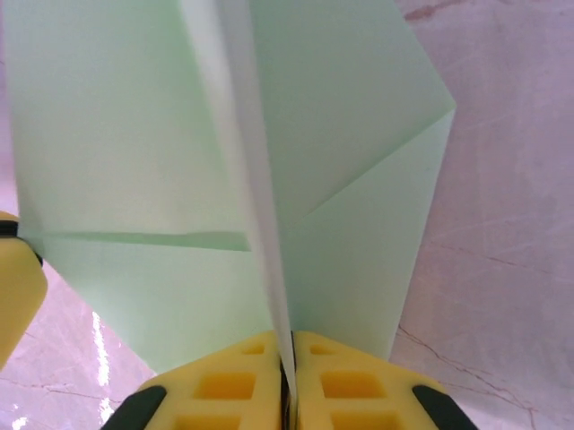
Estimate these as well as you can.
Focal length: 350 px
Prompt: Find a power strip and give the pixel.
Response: The camera can't see the power strip from here.

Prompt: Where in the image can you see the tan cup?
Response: I can't tell, because I don't see any tan cup.

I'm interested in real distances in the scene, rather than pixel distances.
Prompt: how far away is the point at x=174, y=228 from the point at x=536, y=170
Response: Approximately 0.081m.

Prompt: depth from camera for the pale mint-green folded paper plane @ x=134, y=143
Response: Close to 0.090m.

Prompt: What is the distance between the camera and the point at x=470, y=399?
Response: It's 0.086m away.

